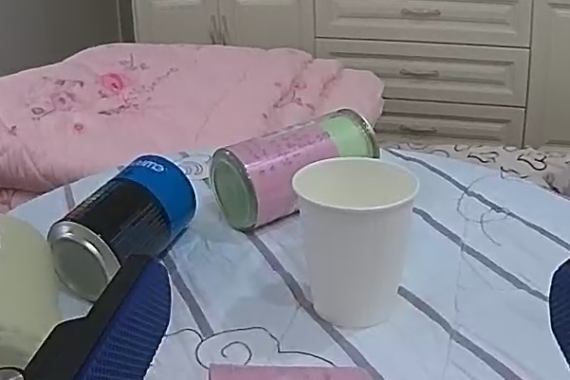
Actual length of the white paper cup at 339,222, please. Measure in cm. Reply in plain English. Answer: The real-world length of the white paper cup at 339,222 comes to approximately 10.3 centimeters.
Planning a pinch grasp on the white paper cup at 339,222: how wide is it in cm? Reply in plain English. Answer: Edge to edge, the white paper cup at 339,222 spans 5.7 centimeters.
